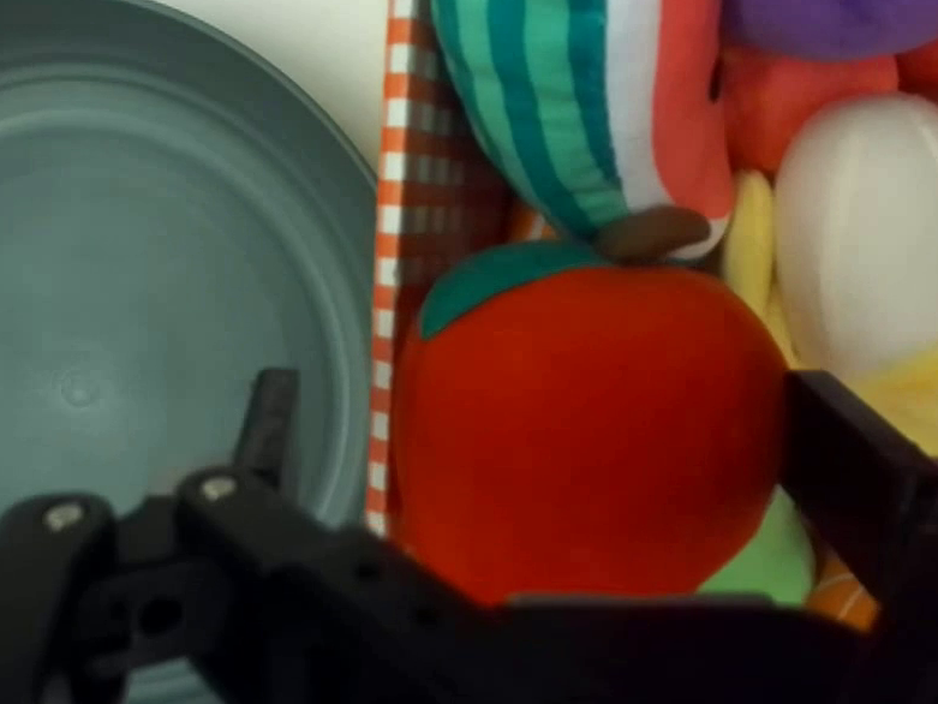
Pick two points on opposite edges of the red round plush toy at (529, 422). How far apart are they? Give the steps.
Real size ~ 7.0 cm
Edge pixels: (393, 422), (783, 422)
Size in pixels = 783 - 393 = 390 px
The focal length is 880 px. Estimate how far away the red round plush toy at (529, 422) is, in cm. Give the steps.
Depth = focal length * real size / size in pixels = 880 * 7.0 / 390 = 15.8 cm
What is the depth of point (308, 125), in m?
0.245
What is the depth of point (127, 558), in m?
0.110
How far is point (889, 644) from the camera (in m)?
0.079
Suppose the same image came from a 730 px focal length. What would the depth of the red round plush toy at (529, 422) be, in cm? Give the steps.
Depth = focal length * real size / size in pixels = 730 * 7.0 / 390 = 13.1 cm
